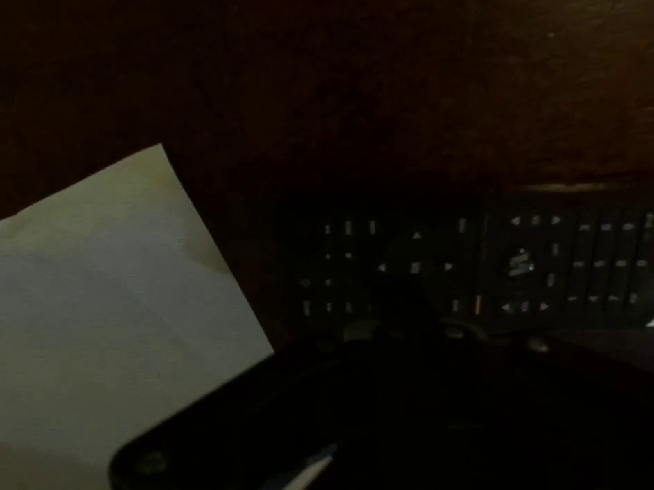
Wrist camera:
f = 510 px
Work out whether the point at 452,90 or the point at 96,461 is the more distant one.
the point at 96,461
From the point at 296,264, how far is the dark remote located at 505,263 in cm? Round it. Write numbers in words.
eight centimetres
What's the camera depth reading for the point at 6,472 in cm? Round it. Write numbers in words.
twenty-six centimetres
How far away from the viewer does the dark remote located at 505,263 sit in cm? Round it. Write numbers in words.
nineteen centimetres
